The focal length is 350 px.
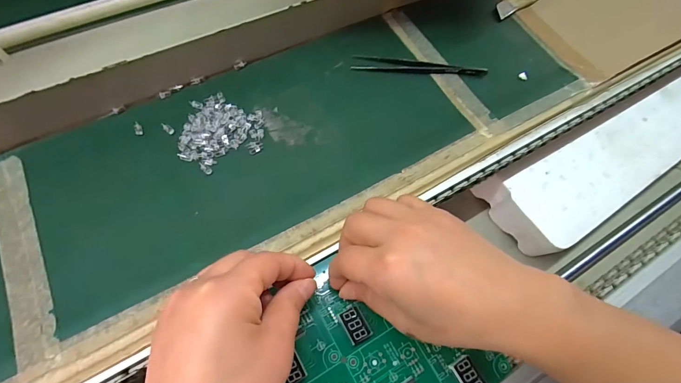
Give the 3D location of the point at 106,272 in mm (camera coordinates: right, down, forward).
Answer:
(-165, 57, 256)

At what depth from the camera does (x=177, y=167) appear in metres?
0.292

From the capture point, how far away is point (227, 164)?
29.7 cm

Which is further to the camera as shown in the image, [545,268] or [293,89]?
[545,268]

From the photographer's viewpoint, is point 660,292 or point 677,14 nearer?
point 660,292

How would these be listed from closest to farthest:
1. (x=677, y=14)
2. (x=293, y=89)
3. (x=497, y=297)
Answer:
(x=497, y=297) → (x=293, y=89) → (x=677, y=14)

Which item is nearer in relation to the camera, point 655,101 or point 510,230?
point 510,230

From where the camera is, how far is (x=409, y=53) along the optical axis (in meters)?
0.366

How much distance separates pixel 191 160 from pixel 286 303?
152 mm

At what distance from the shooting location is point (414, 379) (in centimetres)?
24.8

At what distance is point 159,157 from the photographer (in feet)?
0.969

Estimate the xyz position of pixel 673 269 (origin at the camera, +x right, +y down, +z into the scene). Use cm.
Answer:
(27.7, 6.5, 28.4)

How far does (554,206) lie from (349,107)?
24.1cm

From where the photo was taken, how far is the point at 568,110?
1.157 feet

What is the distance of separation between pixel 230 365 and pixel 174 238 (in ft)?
0.441

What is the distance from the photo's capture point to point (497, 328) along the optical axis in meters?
0.189

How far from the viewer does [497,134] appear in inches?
12.80

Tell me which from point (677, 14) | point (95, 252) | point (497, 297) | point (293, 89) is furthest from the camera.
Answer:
point (677, 14)

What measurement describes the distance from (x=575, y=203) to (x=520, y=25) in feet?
0.683

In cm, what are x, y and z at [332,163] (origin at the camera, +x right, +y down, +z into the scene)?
(-0.6, -2.4, 30.3)

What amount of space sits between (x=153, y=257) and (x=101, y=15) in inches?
16.06

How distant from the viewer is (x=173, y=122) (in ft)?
1.021

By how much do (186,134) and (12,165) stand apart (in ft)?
0.440
